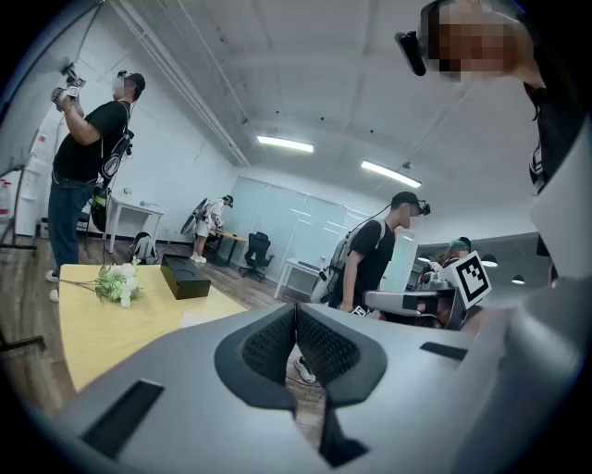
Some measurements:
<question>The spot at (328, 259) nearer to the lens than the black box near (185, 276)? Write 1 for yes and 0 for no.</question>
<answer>0</answer>
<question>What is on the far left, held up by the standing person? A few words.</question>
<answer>A handheld device, perhaps a gripper</answer>
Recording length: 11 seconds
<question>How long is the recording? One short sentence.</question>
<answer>The recording is 11 seconds long.</answer>
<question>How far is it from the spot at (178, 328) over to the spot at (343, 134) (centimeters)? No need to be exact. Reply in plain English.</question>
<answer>Around 389 cm.</answer>
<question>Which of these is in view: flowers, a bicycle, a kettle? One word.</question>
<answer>Flowers</answer>
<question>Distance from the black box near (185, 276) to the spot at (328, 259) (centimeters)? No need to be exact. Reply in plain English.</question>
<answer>roughly 332 cm</answer>
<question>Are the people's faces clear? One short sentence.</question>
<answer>No, the faces that show have been pixelated or blurred.</answer>
